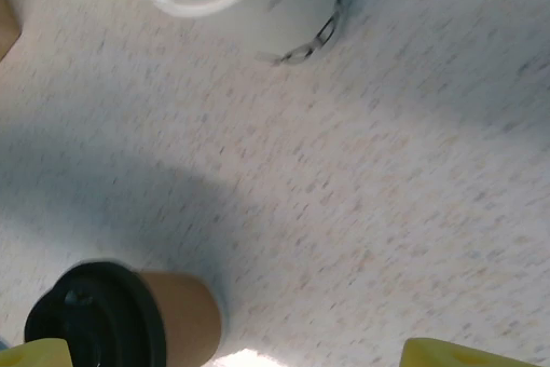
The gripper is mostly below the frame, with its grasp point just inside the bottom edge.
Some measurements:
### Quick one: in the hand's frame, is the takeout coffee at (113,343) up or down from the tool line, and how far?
down 0.077 m

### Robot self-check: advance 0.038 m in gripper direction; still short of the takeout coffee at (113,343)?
yes

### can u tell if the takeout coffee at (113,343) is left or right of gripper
left

